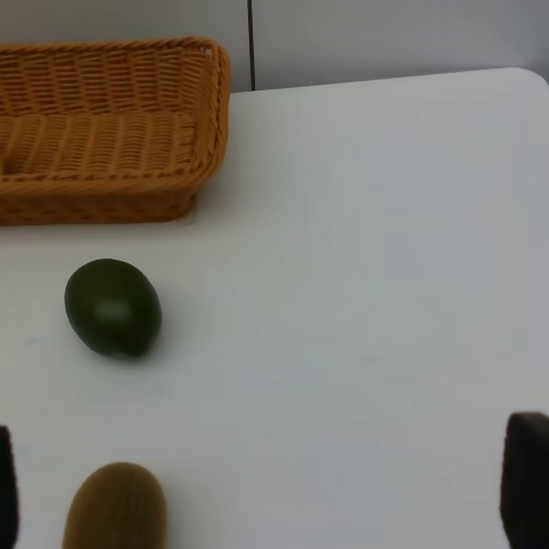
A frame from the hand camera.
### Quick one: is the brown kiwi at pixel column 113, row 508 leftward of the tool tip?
Yep.

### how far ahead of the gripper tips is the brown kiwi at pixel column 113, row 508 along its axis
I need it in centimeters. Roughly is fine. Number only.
18

